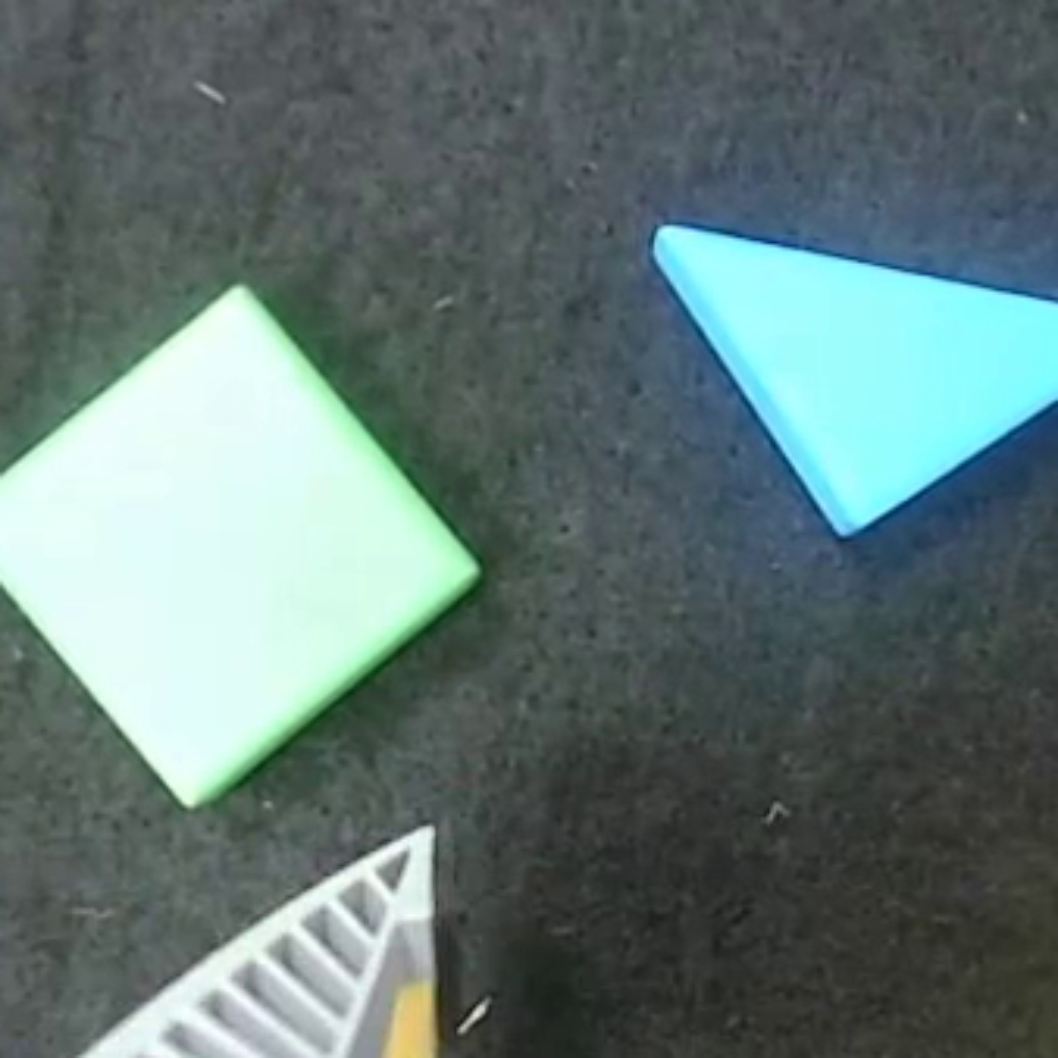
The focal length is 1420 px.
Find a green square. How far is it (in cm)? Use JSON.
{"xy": [217, 539], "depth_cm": 13.1}
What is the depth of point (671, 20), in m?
0.143
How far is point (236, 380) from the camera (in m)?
0.132
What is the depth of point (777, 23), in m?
0.143
